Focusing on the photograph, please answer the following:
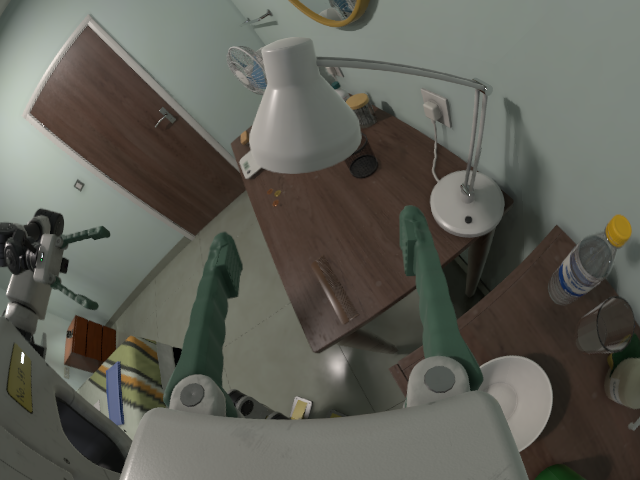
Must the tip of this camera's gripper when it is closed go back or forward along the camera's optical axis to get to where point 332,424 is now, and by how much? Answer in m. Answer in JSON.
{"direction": "back", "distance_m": 0.129}

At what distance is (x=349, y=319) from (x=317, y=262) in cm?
16.4

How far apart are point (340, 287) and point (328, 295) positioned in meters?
0.032

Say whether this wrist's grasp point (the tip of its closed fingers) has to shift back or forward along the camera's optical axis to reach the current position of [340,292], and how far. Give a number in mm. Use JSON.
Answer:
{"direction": "forward", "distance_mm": 373}

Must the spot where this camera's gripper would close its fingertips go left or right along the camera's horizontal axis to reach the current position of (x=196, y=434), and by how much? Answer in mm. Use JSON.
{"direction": "left", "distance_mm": 28}

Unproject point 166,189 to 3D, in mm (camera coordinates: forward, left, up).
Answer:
(1919, 1309, 431)

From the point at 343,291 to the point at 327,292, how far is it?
38 millimetres

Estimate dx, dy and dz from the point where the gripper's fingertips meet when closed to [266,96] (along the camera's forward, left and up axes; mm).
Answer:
(60, 53, 149)

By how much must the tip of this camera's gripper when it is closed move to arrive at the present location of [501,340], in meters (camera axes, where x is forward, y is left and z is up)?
(0.149, -0.295, -0.163)

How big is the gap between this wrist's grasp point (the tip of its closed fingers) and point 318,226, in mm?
493

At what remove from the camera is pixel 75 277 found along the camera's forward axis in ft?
6.322

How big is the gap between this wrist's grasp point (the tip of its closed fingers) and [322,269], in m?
0.428

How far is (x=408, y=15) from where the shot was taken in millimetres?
341

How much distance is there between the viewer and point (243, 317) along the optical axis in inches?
64.24

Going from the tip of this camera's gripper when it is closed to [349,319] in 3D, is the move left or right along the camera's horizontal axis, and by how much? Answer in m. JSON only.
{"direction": "right", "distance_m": 0.062}

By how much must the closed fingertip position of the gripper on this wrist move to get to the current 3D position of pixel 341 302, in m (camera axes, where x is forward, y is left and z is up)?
(0.363, -0.048, -0.133)

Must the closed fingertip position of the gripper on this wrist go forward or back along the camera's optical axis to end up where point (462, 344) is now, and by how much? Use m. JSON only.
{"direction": "back", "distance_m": 0.105}

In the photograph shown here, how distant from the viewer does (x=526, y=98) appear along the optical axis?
0.263m

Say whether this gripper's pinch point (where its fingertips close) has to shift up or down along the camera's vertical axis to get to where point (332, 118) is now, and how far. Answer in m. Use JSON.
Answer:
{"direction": "up", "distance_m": 0.122}

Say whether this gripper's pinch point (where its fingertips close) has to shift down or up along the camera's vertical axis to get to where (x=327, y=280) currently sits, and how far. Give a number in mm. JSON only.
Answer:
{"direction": "down", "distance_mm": 91}
